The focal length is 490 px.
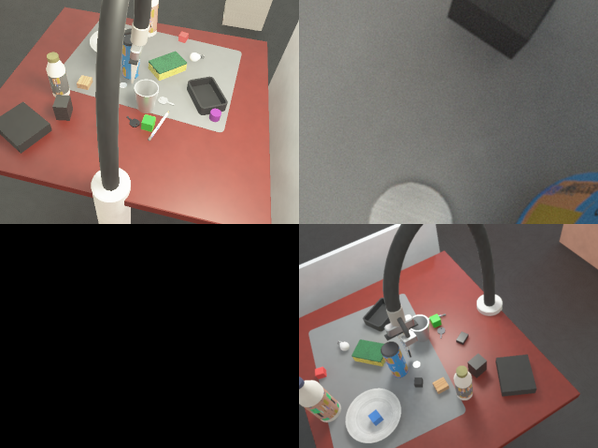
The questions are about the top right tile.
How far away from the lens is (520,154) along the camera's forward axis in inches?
5.82

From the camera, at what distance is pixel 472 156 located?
0.146m

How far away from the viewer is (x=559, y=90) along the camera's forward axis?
5.96 inches

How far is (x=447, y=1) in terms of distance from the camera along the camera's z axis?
0.152 meters

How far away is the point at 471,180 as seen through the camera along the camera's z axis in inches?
5.72

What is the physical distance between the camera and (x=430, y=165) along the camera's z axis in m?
0.145

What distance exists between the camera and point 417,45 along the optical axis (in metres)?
0.149

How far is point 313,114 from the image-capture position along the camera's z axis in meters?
0.143
